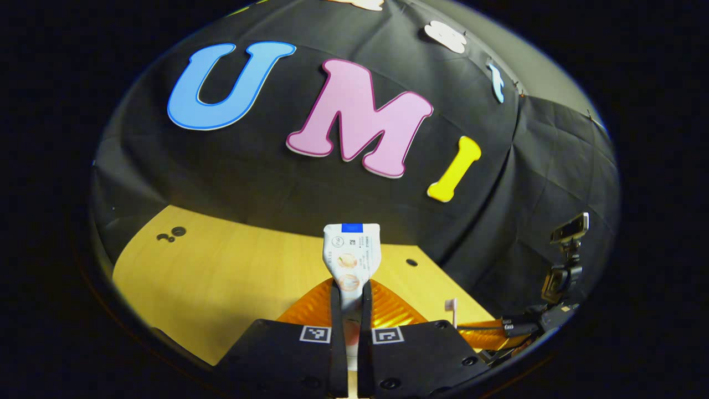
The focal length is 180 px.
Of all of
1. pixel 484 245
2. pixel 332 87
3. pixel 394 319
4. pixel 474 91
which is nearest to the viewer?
pixel 394 319

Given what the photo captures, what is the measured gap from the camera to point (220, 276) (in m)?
0.30

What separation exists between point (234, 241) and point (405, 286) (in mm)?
556

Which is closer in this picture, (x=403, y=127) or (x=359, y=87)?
(x=359, y=87)

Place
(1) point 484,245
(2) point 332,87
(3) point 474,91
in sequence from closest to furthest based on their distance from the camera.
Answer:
1. (2) point 332,87
2. (3) point 474,91
3. (1) point 484,245

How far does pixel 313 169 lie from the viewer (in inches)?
18.04

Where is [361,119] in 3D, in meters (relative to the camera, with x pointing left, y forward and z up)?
(-0.023, 0.409, 0.247)

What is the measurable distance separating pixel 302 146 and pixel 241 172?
0.19 metres

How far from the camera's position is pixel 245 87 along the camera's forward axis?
0.881 ft

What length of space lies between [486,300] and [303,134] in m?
1.09

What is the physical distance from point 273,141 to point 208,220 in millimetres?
390

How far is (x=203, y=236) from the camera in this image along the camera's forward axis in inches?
15.10

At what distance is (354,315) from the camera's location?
0.10 meters

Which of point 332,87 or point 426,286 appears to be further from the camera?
point 426,286

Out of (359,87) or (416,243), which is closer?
(359,87)

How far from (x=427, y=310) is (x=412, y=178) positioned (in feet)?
1.58

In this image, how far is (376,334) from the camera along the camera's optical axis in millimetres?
58

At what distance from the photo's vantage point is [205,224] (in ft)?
1.41

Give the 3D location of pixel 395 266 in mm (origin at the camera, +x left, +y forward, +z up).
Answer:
(-156, 600, -259)

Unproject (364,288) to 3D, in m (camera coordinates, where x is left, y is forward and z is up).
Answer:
(-0.008, 0.110, -0.066)

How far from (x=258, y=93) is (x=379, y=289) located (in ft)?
1.55

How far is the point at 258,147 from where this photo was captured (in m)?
0.38

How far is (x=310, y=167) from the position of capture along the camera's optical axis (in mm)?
452
